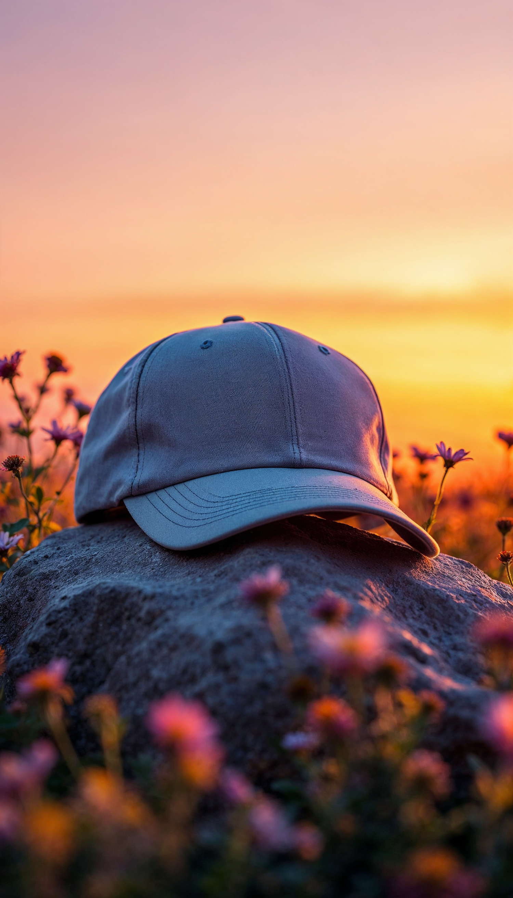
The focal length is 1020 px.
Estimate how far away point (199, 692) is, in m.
0.506
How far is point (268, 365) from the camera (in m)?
0.677
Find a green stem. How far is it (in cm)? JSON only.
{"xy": [436, 503], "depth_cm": 75.5}
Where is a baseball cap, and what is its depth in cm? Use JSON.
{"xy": [239, 439], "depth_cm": 64.9}
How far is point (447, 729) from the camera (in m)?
0.508
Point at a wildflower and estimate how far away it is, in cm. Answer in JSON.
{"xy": [187, 737], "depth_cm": 41.3}
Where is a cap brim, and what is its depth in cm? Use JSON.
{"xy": [262, 506], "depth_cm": 58.3}
